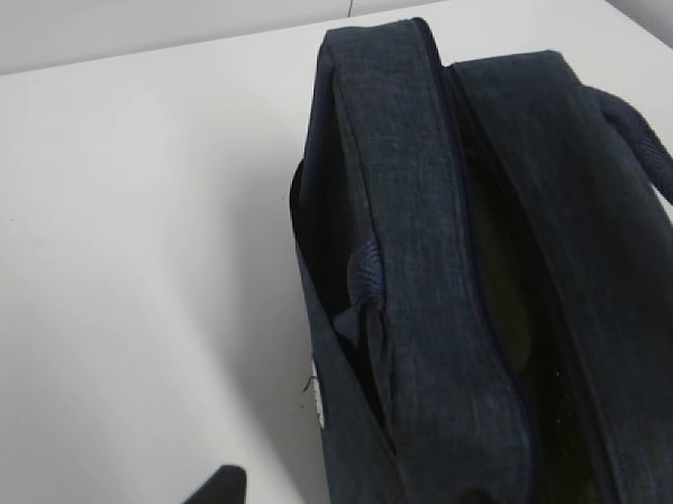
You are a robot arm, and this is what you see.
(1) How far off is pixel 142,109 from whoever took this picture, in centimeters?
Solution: 47.4 cm from the camera.
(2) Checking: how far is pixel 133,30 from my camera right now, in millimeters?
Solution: About 501 mm.
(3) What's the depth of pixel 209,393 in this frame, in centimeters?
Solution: The camera is 35.0 cm from pixel 209,393.
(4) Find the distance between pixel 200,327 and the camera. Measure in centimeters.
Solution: Close to 37.3 cm.
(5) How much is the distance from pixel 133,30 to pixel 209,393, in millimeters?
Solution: ~343 mm
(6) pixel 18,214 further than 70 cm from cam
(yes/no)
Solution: No.
